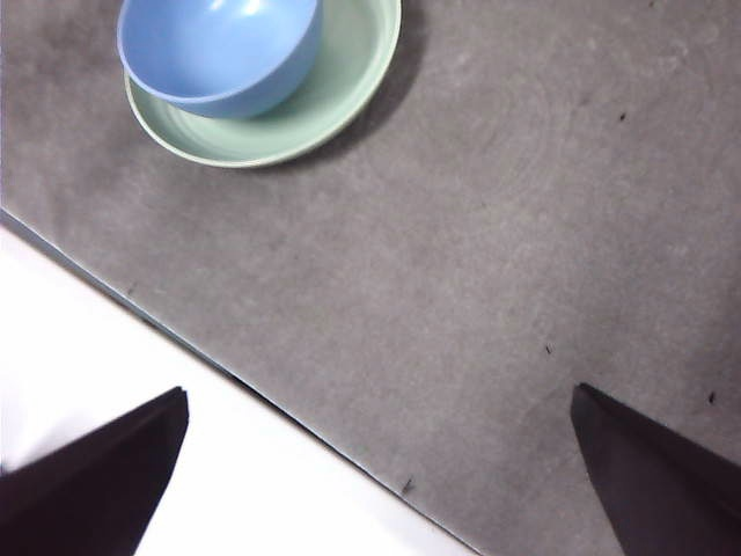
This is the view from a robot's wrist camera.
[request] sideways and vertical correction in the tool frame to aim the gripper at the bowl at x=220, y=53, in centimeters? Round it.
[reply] left by 12 / up by 8
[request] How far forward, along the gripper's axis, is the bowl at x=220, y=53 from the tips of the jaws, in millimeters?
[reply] 312
